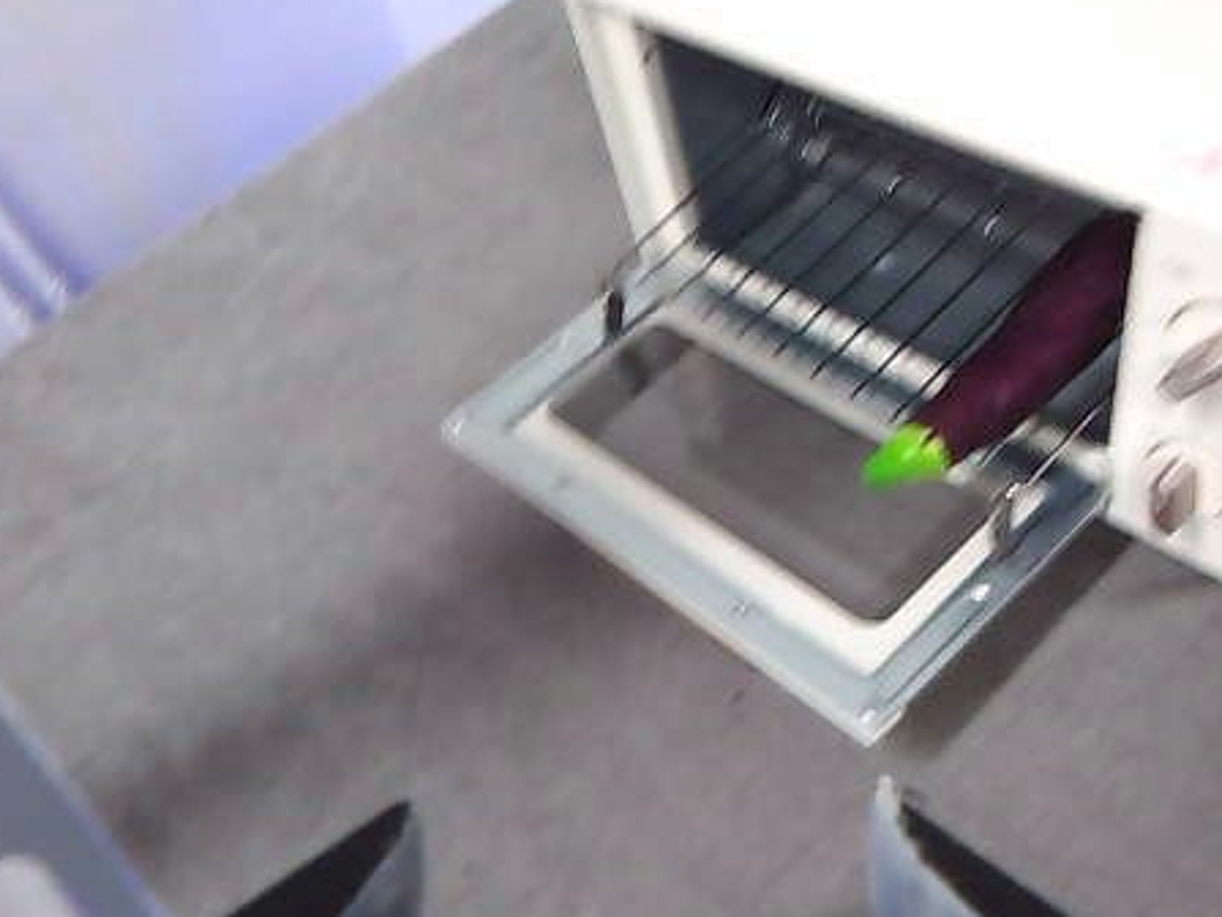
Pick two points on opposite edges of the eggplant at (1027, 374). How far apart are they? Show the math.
Real size ≈ 3.4 cm
Opposite edges: (988, 339), (1051, 395)
Size in the image = √((1051 - 988)² + (395 - 339)²) = 84 px
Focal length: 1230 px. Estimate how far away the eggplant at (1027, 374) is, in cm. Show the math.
Depth = focal length · real size / size in the image = 1230 · 3.4 / 84 = 49.8 cm
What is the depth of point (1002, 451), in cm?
57.0
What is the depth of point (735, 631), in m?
0.53
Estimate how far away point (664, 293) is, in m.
0.67
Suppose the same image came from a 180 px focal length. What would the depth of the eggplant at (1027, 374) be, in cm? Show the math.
Depth = focal length · real size / size in the image = 180 · 3.4 / 84 = 7.3 cm
